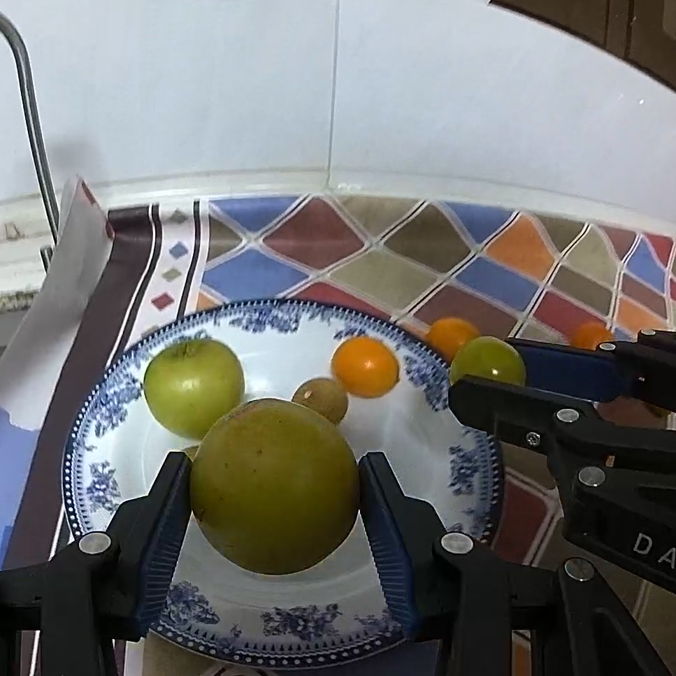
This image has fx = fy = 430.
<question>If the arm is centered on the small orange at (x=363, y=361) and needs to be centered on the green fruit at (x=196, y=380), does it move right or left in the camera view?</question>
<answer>left</answer>
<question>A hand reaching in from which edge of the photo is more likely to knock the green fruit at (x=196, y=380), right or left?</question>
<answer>left</answer>
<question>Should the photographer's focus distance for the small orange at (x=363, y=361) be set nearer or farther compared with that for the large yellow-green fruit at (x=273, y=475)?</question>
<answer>farther</answer>
